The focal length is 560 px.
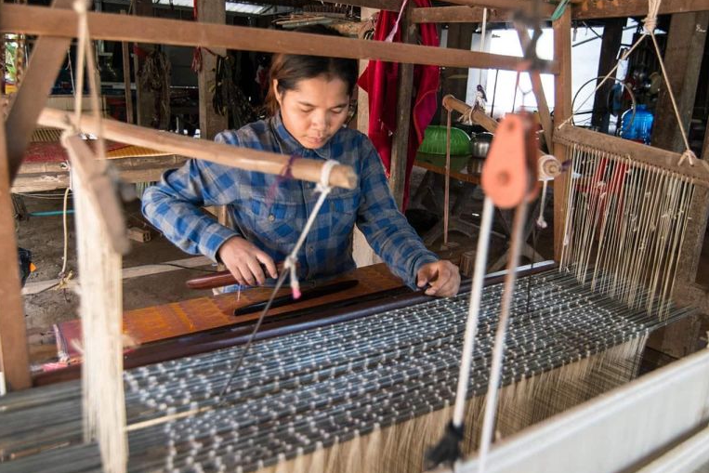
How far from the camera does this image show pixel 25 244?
18.6ft

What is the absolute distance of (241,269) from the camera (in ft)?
5.29

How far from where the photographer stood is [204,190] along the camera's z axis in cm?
192

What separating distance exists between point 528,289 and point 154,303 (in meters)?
3.53

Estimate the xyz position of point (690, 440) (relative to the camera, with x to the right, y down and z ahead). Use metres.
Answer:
(0.69, 0.42, 1.15)

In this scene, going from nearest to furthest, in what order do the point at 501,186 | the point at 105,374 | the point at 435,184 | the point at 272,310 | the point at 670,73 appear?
the point at 501,186 < the point at 105,374 < the point at 272,310 < the point at 670,73 < the point at 435,184

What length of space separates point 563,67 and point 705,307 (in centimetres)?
165

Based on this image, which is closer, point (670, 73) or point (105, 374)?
point (105, 374)

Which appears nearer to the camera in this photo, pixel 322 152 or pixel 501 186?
pixel 501 186

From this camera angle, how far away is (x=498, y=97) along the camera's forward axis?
1462 centimetres

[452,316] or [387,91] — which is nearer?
[452,316]

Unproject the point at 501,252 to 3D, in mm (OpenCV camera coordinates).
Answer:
(1430, 153, 5448)

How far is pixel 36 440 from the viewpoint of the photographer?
3.04ft

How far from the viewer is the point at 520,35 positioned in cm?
145

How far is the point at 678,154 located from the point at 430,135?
4.71 meters

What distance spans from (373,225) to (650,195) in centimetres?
91

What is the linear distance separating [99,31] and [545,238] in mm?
5981

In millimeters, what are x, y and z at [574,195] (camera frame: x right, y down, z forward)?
(784, -146, 1985)

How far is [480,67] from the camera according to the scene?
5.31ft

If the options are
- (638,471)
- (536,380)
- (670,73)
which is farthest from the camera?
(670,73)

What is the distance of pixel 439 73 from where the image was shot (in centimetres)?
296

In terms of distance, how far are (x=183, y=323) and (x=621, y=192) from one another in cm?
138

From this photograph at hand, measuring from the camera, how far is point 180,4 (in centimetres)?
1322
